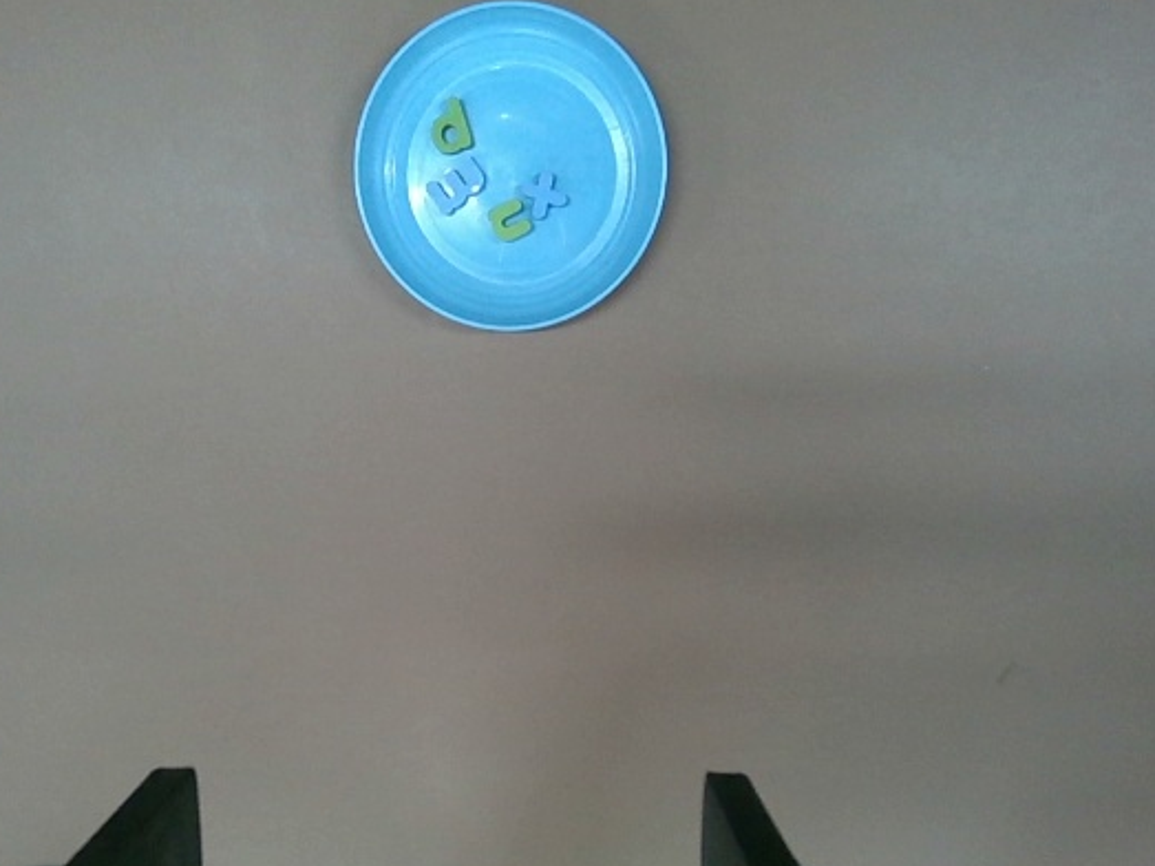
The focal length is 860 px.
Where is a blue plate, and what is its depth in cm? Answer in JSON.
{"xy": [509, 146], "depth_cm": 55.8}
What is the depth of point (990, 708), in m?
0.65
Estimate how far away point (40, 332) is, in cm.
60.3
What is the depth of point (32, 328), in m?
0.60
